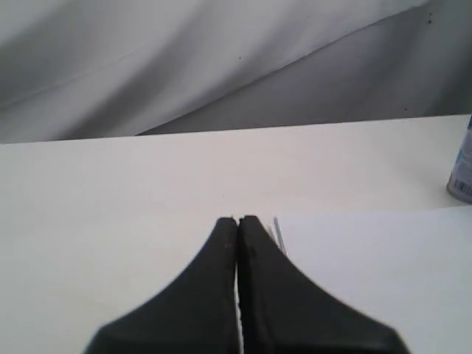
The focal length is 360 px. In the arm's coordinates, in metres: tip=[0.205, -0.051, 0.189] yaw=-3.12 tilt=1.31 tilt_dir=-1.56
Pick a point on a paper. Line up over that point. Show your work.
Paper: pixel (377, 279)
Spot straight below the gripper: below the image
Offset right in the image ≈ 0.157 m
Offset up in the image ≈ 0.162 m
Image right, in the arm's axes = (cos(yaw), sin(yaw)) = (cos(-3.12), sin(-3.12)) = (-1.000, -0.022)
Image up, in the arm's axes = (-sin(yaw), cos(yaw)) = (0.022, -1.000)
Move = offset right × image right + offset up × image up = 0.157 × (-1.000, -0.022) + 0.162 × (0.022, -1.000) = (-0.153, -0.165) m
Target = tip + move = (0.205, -0.051) + (-0.153, -0.165) = (0.052, -0.216) m
Length of the move = √((-0.153)² + (-0.165)²) = 0.225 m
Already lined up (within 0.02 m)? 0.225 ≥ 0.02, so no
